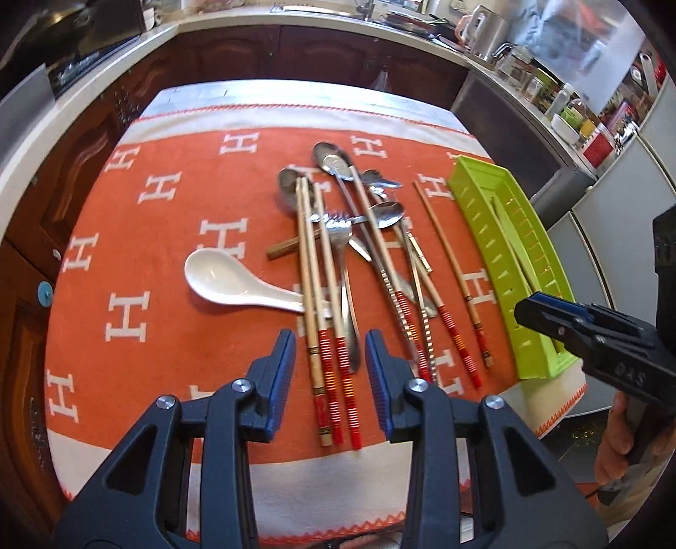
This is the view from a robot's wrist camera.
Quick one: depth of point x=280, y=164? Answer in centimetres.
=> Approximately 28.6 cm
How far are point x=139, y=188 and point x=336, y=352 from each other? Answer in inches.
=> Approximately 11.0 in
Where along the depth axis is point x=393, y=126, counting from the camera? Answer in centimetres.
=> Approximately 38.5 cm
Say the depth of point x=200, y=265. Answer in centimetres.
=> Approximately 18.4 cm
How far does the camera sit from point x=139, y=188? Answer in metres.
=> Approximately 0.234 m
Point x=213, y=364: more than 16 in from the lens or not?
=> Nope
